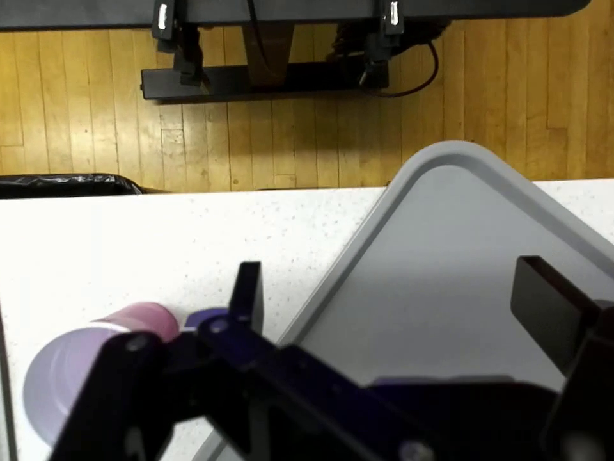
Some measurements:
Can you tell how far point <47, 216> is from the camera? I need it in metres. It's roughly 0.387m from the lens.
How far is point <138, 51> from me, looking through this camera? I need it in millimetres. 1224mm.
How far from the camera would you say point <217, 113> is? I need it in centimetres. About 125.4cm from the camera.
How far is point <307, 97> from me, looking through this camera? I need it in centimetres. The depth is 125.3cm.
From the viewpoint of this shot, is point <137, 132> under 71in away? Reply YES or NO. YES
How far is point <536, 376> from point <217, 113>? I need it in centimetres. It comes to 103.8cm.
